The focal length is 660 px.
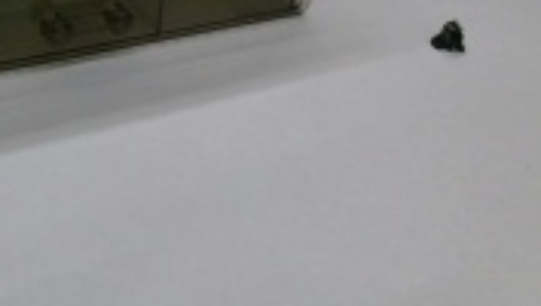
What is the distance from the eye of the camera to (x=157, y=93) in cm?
24.6

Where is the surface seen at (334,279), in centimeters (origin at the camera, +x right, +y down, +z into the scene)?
(1.8, 3.6, 19.7)

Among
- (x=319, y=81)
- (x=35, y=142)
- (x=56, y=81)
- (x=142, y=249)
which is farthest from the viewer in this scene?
(x=319, y=81)

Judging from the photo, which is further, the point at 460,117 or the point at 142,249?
the point at 460,117

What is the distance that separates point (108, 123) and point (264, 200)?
61 mm

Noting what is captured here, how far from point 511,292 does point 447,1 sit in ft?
0.663

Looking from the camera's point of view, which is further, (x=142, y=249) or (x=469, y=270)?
(x=469, y=270)

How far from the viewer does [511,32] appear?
0.352 meters

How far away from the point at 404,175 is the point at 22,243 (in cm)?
13.2

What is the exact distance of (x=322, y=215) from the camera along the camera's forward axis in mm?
216

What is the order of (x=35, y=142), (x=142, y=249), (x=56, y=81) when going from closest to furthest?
1. (x=142, y=249)
2. (x=35, y=142)
3. (x=56, y=81)

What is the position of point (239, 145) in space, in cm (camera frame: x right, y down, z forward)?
(-1.1, -0.3, 23.4)

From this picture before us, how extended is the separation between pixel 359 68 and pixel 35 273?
169 mm

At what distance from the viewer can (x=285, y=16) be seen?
12.25 inches

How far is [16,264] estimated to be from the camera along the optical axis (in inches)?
6.90

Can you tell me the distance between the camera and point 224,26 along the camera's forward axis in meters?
0.291

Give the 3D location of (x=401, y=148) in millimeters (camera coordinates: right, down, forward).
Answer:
(49, -2, 253)

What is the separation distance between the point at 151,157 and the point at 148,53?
63 millimetres

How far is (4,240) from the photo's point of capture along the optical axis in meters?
0.180

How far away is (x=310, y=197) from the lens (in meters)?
0.221

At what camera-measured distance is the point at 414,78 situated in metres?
0.295

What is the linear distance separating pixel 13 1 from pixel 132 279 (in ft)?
0.367

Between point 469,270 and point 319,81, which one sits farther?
point 319,81
